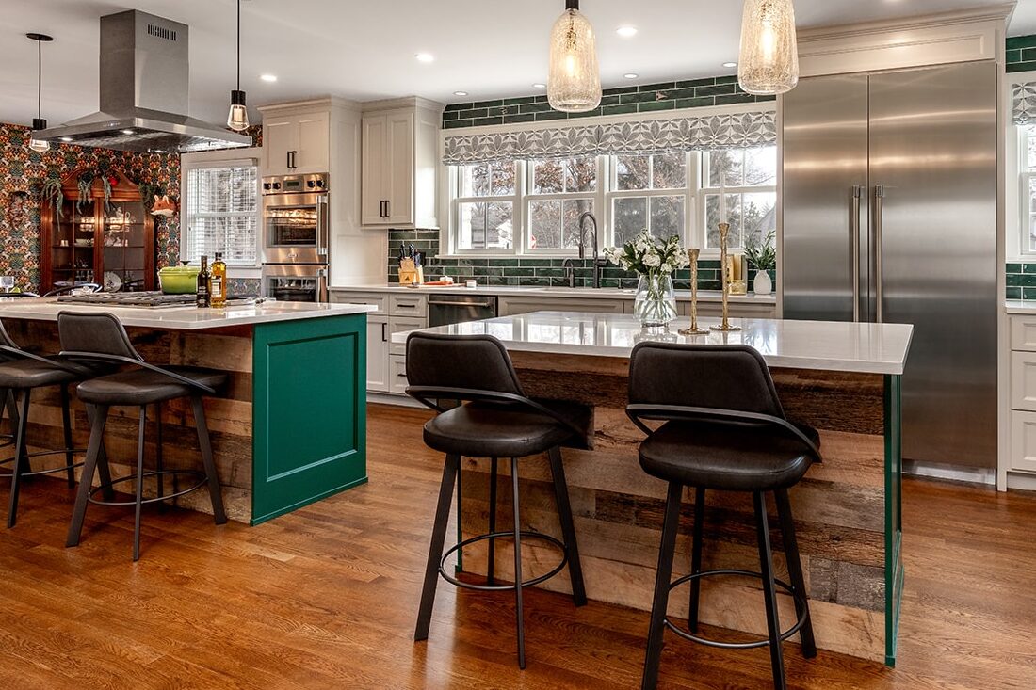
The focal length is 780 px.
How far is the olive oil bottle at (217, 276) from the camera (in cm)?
369.5
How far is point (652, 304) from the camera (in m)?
2.79
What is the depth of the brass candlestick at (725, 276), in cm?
261.1
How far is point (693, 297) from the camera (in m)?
2.57
